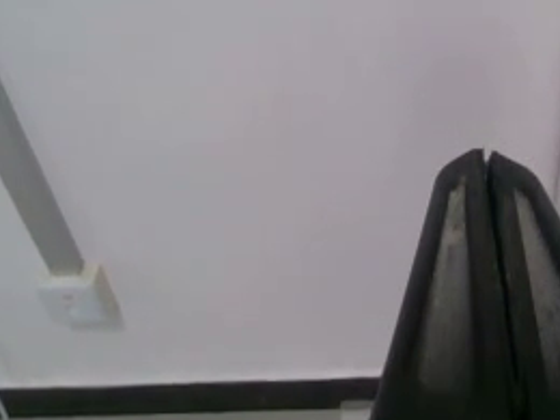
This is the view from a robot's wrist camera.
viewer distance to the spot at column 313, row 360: 33.5 inches
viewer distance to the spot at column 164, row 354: 33.9 inches
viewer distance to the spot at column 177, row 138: 25.5 inches
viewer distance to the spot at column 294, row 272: 29.5 inches
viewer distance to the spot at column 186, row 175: 26.6 inches
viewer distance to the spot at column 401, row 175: 25.5 inches
